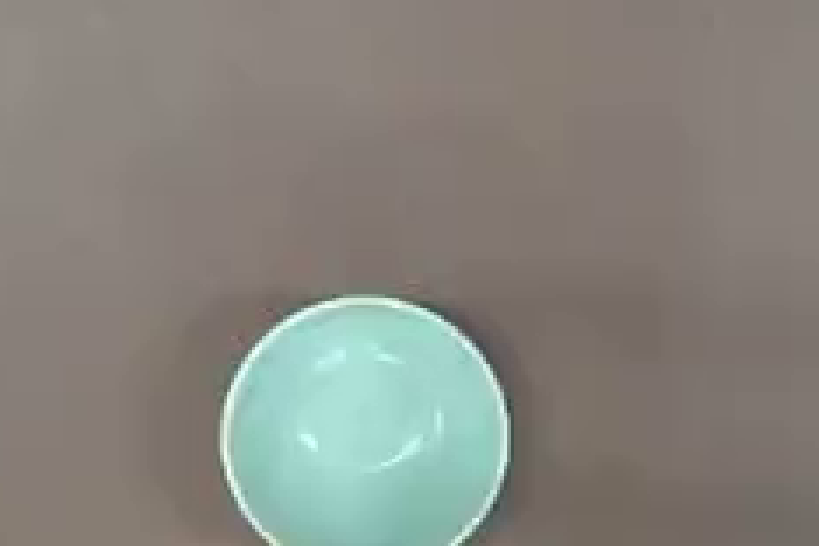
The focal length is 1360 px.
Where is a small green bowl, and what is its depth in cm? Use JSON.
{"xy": [369, 442], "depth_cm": 60.6}
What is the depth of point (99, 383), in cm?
61.8
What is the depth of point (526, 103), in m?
0.598
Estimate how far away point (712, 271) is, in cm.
60.8
